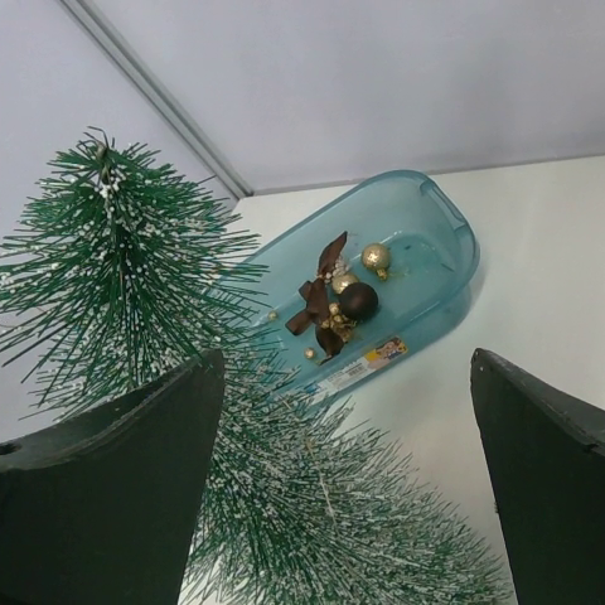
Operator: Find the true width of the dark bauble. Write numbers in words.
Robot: Five centimetres.
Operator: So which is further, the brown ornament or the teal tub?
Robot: The brown ornament.
